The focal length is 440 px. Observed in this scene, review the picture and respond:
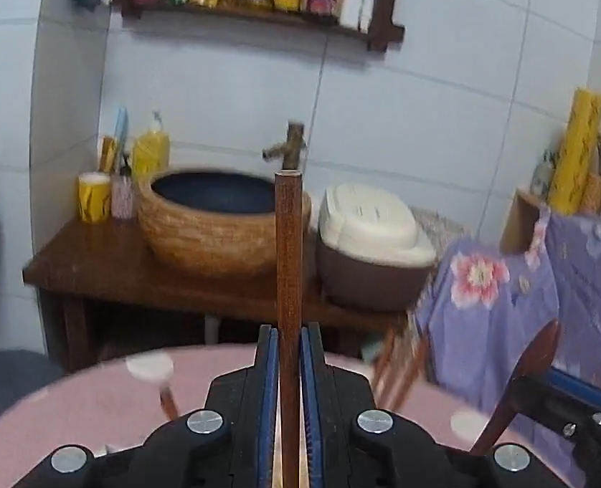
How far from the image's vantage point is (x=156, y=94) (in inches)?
43.56

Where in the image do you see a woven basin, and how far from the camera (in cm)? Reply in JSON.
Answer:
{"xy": [216, 224], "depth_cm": 80.2}

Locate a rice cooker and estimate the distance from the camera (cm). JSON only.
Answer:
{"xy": [375, 246], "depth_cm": 78.8}

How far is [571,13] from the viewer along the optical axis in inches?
43.00

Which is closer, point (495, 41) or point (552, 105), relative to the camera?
point (495, 41)

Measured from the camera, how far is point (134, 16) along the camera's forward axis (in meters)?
1.00

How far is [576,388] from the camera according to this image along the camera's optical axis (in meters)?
0.15

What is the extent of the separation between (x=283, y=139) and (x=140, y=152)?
39.1 cm

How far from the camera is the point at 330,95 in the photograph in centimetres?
115.7

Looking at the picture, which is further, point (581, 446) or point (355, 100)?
point (355, 100)

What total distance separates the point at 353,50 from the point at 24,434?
44.64 inches

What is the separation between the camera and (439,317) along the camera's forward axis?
0.88 meters

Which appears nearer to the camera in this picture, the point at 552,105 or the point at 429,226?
the point at 429,226

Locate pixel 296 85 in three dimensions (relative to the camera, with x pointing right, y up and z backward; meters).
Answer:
(-0.009, 0.428, -1.137)

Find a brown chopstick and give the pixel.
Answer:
(288, 288)

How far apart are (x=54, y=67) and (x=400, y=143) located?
93.2 centimetres

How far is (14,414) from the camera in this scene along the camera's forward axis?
444mm

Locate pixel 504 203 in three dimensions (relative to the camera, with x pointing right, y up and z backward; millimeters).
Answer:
(672, 129, -1336)

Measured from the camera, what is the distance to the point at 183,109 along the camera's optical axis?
1.13 metres

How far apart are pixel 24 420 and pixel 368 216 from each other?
26.09 inches
